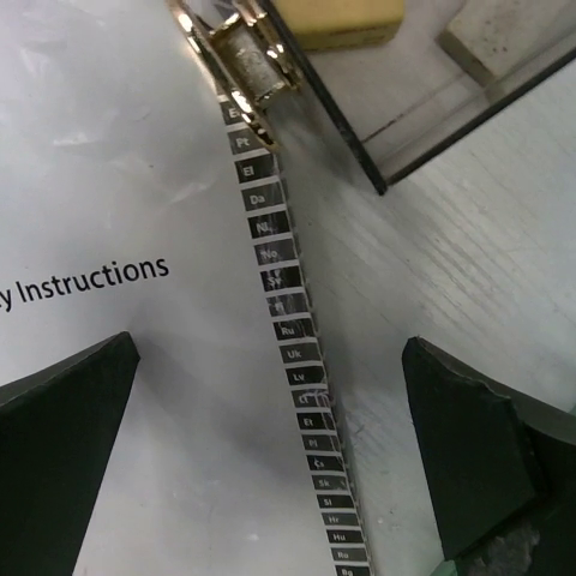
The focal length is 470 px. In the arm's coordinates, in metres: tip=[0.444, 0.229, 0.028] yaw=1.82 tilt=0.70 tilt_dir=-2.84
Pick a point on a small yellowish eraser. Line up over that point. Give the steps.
Small yellowish eraser: pixel (324, 24)
Where the gripper would land: (268, 347)
Offset right in the image ≈ 0.015 m
Offset up in the image ≈ 0.087 m
Image right, in the arm's axes = (cos(yaw), sin(yaw)) = (cos(1.82), sin(1.82)) = (-0.247, 0.969)
Image up, in the arm's axes = (-sin(yaw), cos(yaw)) = (-0.969, -0.247)
Move = offset right × image right + offset up × image up = 0.015 × (-0.247, 0.969) + 0.087 × (-0.969, -0.247) = (-0.088, -0.007) m
New position = tip + move = (0.444, 0.229) + (-0.088, -0.007) = (0.356, 0.222) m
Length of the move = √((-0.088)² + (-0.007)²) = 0.088 m
Lined up before the move (within 0.02 m)? 0.088 ≥ 0.02, so no
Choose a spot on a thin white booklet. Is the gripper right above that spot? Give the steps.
Thin white booklet: pixel (84, 209)
Where the gripper would land: (268, 347)
Offset right in the image ≈ -0.054 m
Offset up in the image ≈ 0.043 m
Image right, in the arm's axes = (cos(yaw), sin(yaw)) = (cos(1.82), sin(1.82)) = (-0.247, 0.969)
Image up, in the arm's axes = (-sin(yaw), cos(yaw)) = (-0.969, -0.247)
Move = offset right × image right + offset up × image up = -0.054 × (-0.247, 0.969) + 0.043 × (-0.969, -0.247) = (-0.028, -0.063) m
New position = tip + move = (0.444, 0.229) + (-0.028, -0.063) = (0.416, 0.166) m
Length of the move = √((-0.028)² + (-0.063)²) = 0.069 m
Lined up (within 0.02 m)? 0.069 ≥ 0.02, so no
